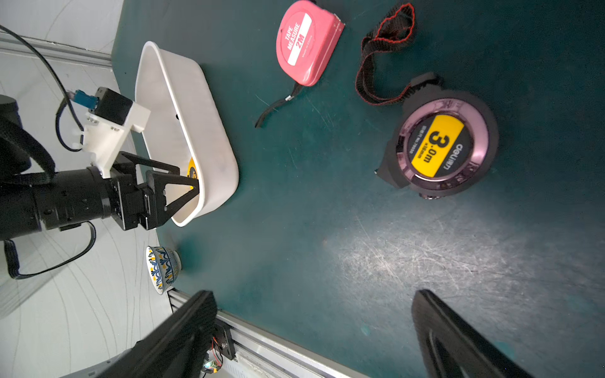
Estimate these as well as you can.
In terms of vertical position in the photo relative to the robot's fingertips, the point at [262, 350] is further down.
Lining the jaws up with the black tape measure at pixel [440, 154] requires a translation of 7.5 centimeters to the right and 4.7 centimeters up.
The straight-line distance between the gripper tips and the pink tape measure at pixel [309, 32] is 20.2 centimeters.
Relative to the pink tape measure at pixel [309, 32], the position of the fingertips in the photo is lower.
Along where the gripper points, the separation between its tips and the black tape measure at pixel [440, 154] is 6.0 centimeters.
